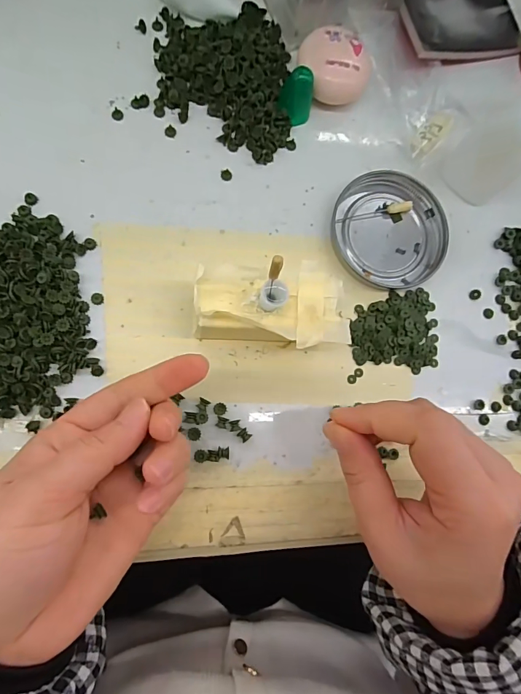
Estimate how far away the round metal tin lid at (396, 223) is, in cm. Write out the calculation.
Endpoints: (389, 170), (389, 290)
True size ≈ 8.1 cm
Size in pixels = 290 - 170 = 120 px
Focal length ≈ 400 px
Depth = focal length · true size / size in pixels = 400 · 8.1 / 120 = 27.0 cm
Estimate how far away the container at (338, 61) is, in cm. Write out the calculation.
Endpoints: (333, 25), (333, 106)
True size ≈ 5.4 cm
Size in pixels = 106 - 25 = 81 px
Depth = focal length · true size / size in pixels = 400 · 5.4 / 81 = 26.7 cm
